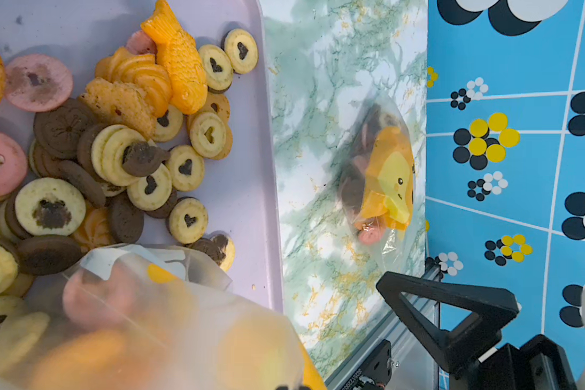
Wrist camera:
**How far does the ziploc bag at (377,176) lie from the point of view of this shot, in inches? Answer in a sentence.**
From the lens, the ziploc bag at (377,176) is about 15.9 in away.

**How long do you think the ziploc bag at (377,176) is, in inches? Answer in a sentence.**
The actual length of the ziploc bag at (377,176) is close to 8.0 in.

